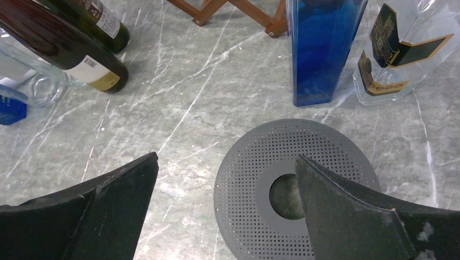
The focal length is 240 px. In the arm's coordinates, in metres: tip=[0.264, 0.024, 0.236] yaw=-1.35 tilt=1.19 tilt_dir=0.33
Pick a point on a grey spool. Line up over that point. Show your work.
Grey spool: pixel (262, 235)
Going straight down, the gripper lands at: (263, 180)
Offset right in the image ≈ -0.003 m
Offset up in the image ≈ -0.065 m
Image right, in the arm's axes = (cos(yaw), sin(yaw)) = (cos(-1.35), sin(-1.35)) = (0.219, -0.976)
Image up, in the arm's axes = (-sin(yaw), cos(yaw)) = (0.976, 0.219)
Move = offset right * image right + offset up * image up = -0.003 * (0.219, -0.976) + (-0.065) * (0.976, 0.219) = (-0.064, -0.011) m
New position = tip + move = (0.264, 0.024) + (-0.064, -0.011) = (0.200, 0.013) m
Distance to move = sqrt((-0.064)^2 + (-0.011)^2) = 0.065 m
Already lined up (within 0.02 m)? 0.065 >= 0.02, so no
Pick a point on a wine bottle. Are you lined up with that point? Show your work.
Wine bottle: pixel (48, 35)
Going straight down, the gripper lands at: (263, 180)
Offset right in the image ≈ -0.290 m
Offset up in the image ≈ 0.204 m
Image right, in the arm's axes = (cos(yaw), sin(yaw)) = (cos(-1.35), sin(-1.35)) = (0.219, -0.976)
Image up, in the arm's axes = (-sin(yaw), cos(yaw)) = (0.976, 0.219)
Move = offset right * image right + offset up * image up = -0.290 * (0.219, -0.976) + 0.204 * (0.976, 0.219) = (0.136, 0.328) m
New position = tip + move = (0.264, 0.024) + (0.136, 0.328) = (0.400, 0.352) m
Distance to move = sqrt(0.136^2 + 0.328^2) = 0.355 m
Lined up (within 0.02 m)? 0.355 >= 0.02, so no
